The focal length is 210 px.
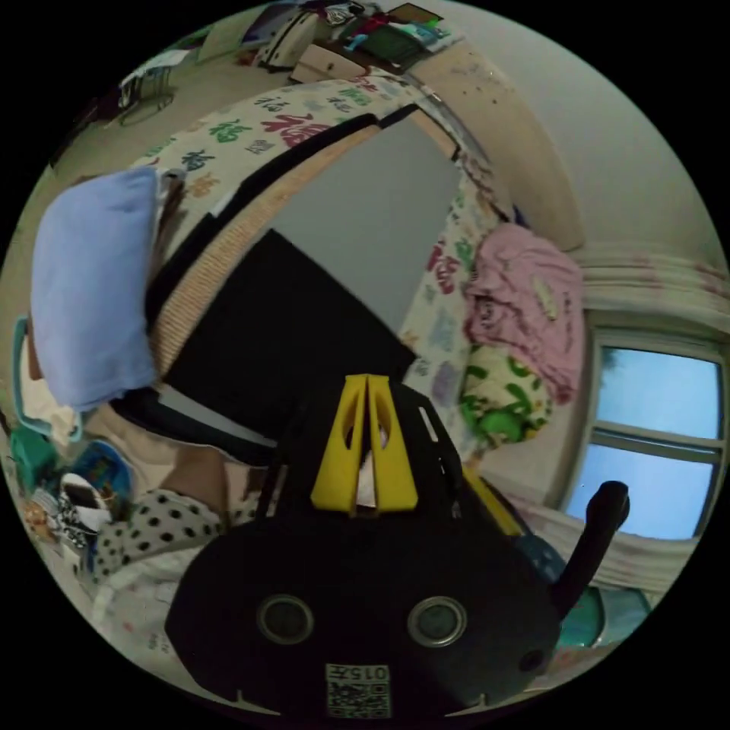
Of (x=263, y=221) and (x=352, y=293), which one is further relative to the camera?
(x=352, y=293)

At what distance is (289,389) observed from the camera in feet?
1.660

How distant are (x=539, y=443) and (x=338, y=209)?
1.714 metres

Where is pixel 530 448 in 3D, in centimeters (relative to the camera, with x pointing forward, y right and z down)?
(117.5, 112.8, 52.1)

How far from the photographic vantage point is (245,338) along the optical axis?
1.423 ft

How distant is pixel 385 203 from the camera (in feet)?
1.980

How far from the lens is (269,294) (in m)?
0.450

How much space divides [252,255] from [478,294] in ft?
3.022

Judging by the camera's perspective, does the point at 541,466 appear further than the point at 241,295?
Yes

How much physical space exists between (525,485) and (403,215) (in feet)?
5.516

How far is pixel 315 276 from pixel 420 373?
496 millimetres

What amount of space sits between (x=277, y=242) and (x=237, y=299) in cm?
17.4

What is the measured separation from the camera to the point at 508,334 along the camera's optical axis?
2.870 feet

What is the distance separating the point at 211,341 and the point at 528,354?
4.113 ft

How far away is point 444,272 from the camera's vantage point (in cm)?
81.4

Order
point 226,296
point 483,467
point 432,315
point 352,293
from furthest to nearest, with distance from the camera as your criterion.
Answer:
1. point 483,467
2. point 432,315
3. point 352,293
4. point 226,296

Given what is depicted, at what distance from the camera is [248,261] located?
1.345ft

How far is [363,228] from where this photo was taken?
0.569m

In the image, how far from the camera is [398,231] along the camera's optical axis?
2.125 feet

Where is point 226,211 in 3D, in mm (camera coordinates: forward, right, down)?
(350, -340, -388)

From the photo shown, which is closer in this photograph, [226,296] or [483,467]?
[226,296]

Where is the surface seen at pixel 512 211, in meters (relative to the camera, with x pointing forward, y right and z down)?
(1.108, 1.101, -1.235)

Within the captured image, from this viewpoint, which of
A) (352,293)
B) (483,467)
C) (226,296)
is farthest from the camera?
(483,467)
